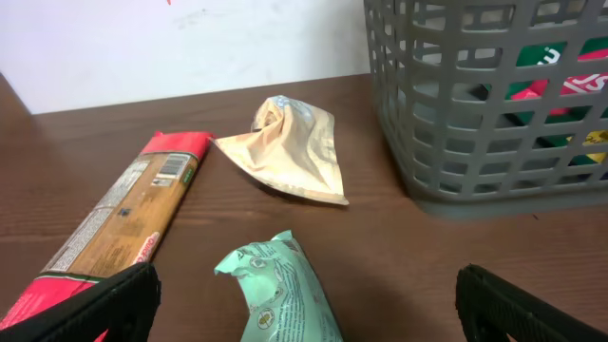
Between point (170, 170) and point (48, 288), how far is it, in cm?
about 16.3 centimetres

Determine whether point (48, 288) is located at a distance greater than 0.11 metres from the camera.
yes

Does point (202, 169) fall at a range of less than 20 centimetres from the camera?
no

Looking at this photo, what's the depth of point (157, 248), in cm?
about 31.5 centimetres

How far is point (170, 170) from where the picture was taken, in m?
about 0.373 metres

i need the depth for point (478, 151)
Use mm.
about 232 millimetres

